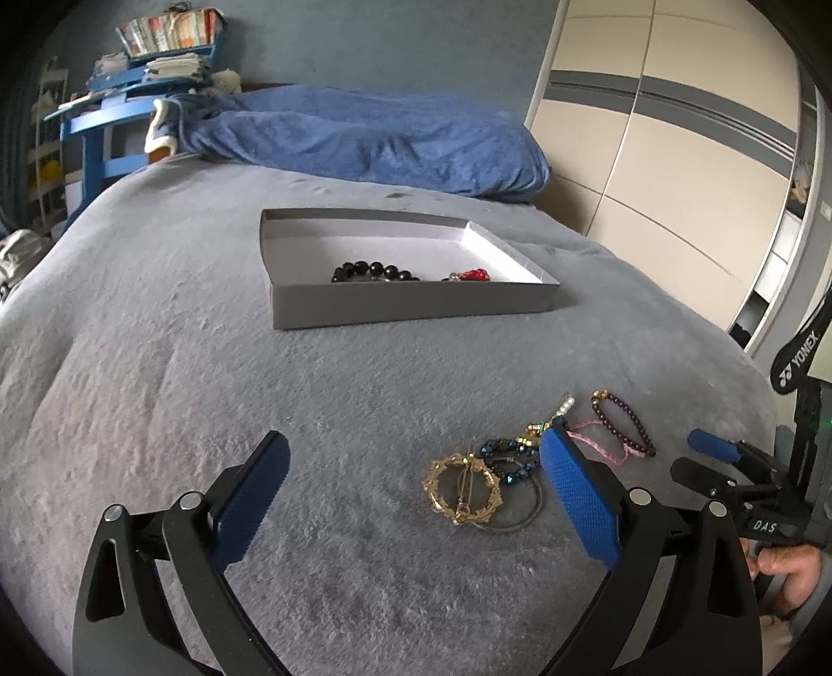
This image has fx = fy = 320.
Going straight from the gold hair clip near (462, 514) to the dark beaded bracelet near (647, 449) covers 16.6 cm.
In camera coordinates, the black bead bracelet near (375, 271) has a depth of 30.5 cm.
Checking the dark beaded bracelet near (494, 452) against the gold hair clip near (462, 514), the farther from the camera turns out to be the dark beaded bracelet.
